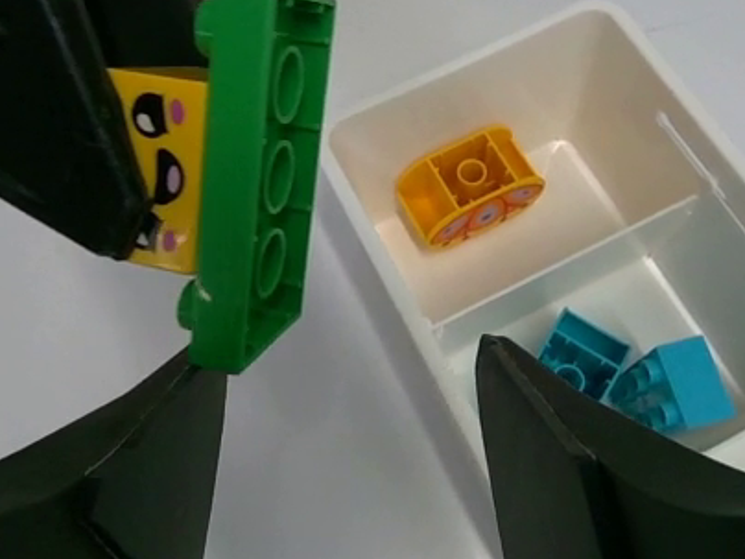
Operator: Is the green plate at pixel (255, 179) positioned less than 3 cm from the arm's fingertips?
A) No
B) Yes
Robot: A
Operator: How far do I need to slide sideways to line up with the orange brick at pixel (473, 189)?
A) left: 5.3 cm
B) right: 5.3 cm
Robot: B
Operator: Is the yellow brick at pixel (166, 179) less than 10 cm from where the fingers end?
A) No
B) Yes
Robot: B
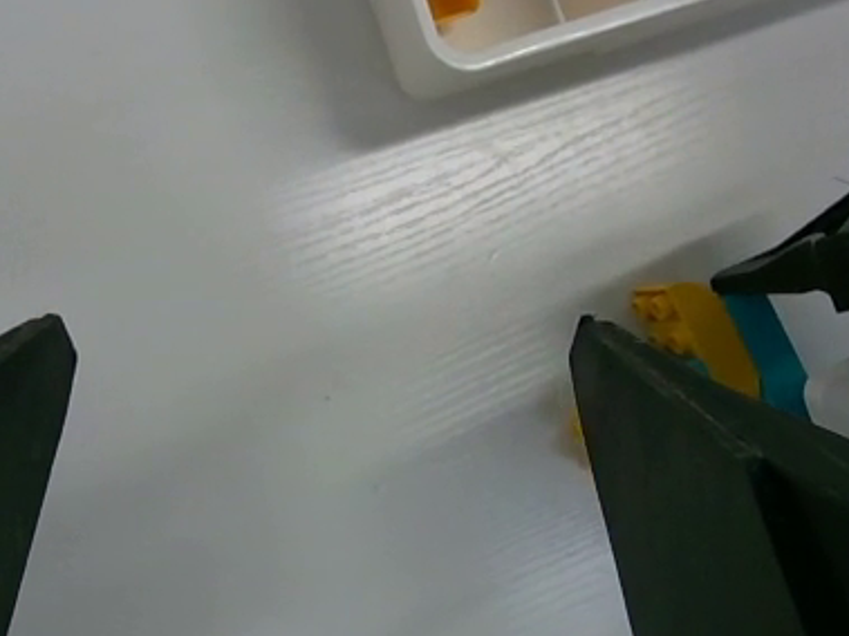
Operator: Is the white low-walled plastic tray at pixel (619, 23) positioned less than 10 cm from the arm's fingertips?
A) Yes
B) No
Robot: B
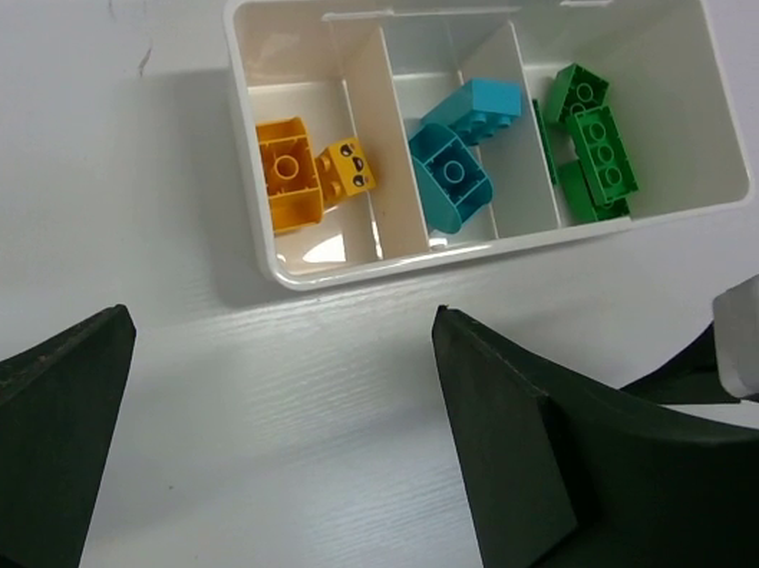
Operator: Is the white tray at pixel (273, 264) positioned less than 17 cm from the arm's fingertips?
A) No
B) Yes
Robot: B
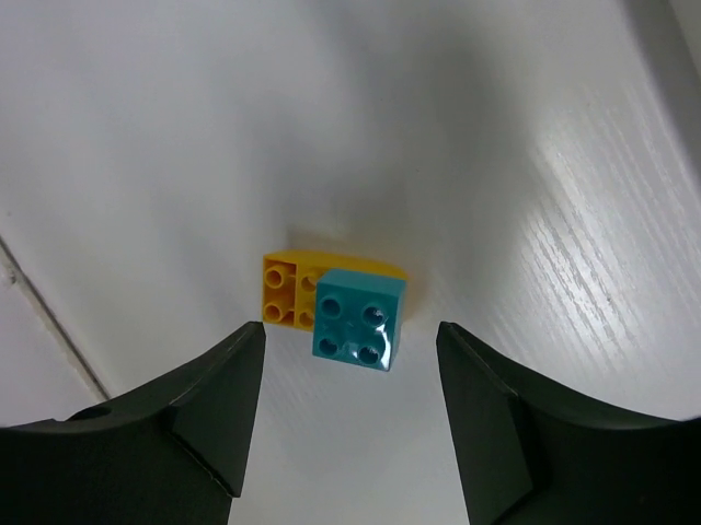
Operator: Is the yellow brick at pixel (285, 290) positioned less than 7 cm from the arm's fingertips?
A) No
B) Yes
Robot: B
